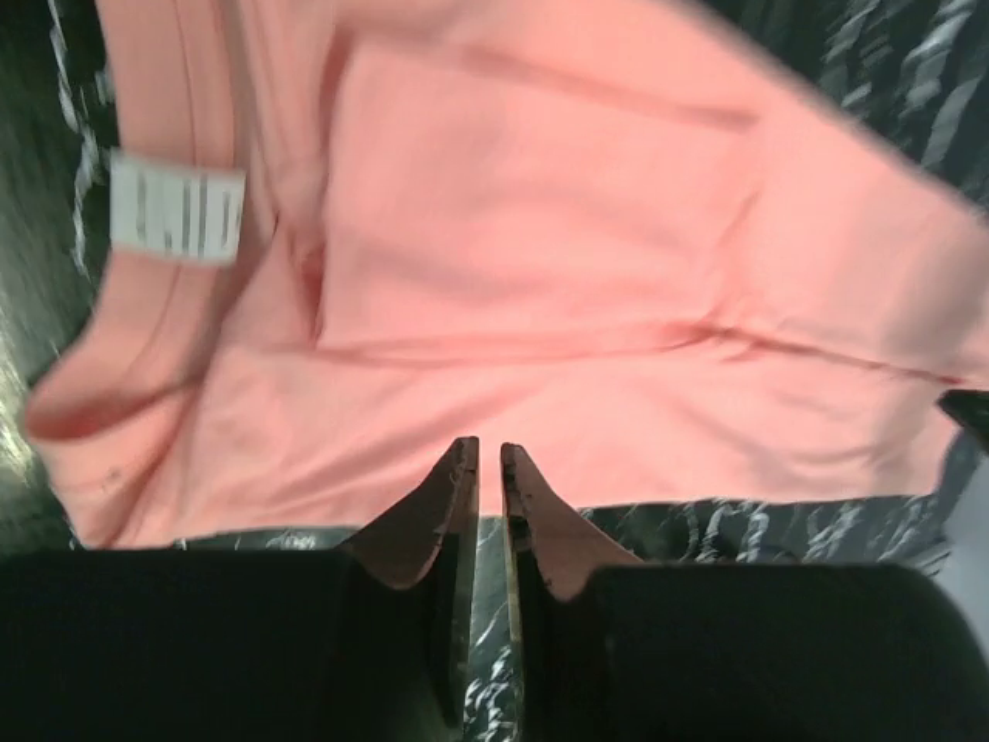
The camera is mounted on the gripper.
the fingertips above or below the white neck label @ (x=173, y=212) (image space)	below
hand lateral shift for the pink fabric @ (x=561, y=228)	2.6 centimeters right
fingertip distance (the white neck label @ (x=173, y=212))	11.7 centimeters
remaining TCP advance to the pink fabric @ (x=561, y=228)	11.2 centimeters
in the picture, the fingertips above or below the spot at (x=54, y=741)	above
